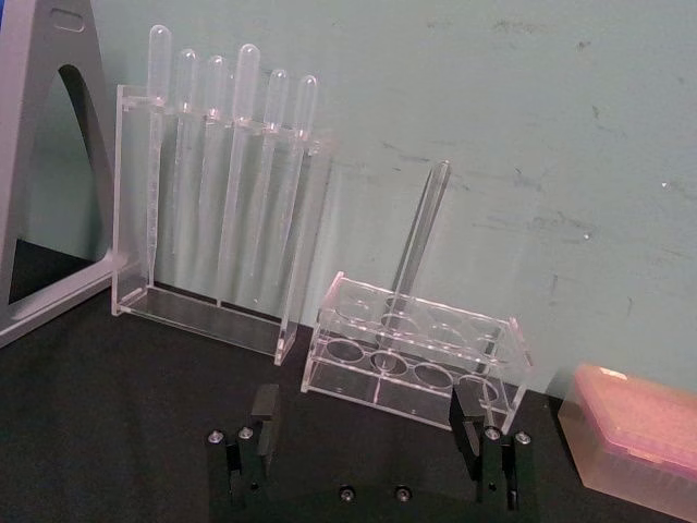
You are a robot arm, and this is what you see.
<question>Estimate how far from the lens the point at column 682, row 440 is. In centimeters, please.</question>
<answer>I'd estimate 28.6 cm.</answer>
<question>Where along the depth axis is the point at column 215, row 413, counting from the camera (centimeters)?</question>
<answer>It's about 28.7 cm away.</answer>
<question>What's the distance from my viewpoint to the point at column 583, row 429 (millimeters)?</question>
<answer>Roughly 316 mm.</answer>
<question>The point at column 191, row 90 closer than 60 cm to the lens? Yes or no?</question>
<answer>yes</answer>
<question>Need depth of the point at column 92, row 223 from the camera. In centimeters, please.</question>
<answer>Around 43.7 cm.</answer>
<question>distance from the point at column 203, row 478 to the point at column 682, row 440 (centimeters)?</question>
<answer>About 31.0 cm, straight-line.</answer>
